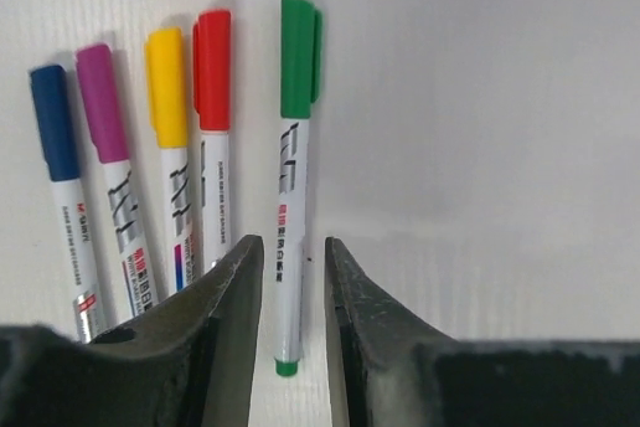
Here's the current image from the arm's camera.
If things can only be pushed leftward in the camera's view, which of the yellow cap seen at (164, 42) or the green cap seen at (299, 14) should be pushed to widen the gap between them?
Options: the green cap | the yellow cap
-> the yellow cap
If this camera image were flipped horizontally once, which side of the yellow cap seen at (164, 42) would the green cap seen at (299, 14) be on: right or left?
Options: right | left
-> left
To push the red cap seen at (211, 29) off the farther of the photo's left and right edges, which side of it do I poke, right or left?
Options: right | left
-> left
